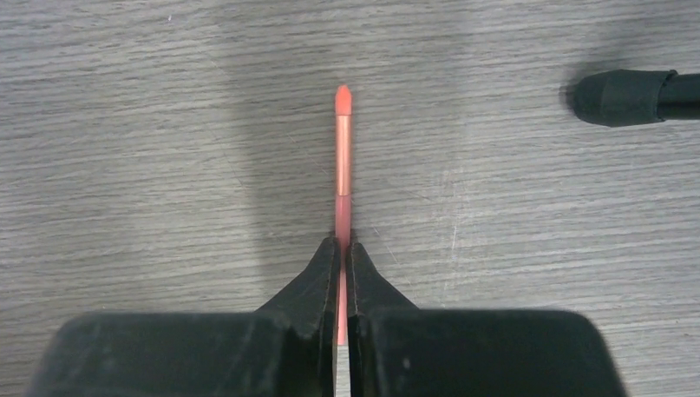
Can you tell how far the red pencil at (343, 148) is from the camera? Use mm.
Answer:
Depth: 137 millimeters.
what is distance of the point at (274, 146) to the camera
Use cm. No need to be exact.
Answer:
I'd say 14 centimeters.
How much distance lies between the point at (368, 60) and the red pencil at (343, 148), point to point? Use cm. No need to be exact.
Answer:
Straight line: 3 centimeters.
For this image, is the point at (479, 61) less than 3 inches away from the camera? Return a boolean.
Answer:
false
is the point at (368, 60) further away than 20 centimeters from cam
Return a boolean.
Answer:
false
